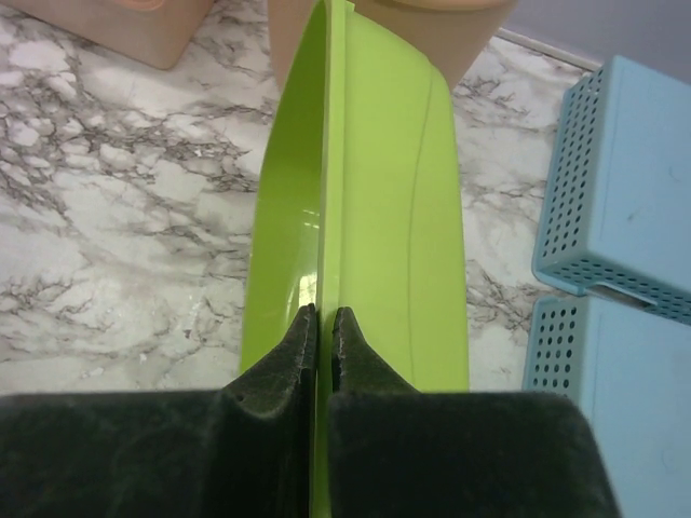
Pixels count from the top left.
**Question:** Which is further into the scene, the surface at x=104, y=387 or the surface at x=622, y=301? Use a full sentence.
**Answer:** Comparing the surface at x=104, y=387 with the surface at x=622, y=301, the object at greater depth is the surface at x=622, y=301.

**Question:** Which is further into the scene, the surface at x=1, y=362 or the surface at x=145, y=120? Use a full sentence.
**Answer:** Comparing the surface at x=1, y=362 with the surface at x=145, y=120, the object at greater depth is the surface at x=145, y=120.

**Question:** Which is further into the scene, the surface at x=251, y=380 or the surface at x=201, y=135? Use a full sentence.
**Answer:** Comparing the surface at x=251, y=380 with the surface at x=201, y=135, the object at greater depth is the surface at x=201, y=135.

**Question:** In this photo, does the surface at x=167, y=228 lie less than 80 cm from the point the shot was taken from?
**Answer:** yes

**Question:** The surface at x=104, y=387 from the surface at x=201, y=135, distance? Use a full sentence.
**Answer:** A straight line from the surface at x=104, y=387 to the surface at x=201, y=135 would be 27.9 cm long.

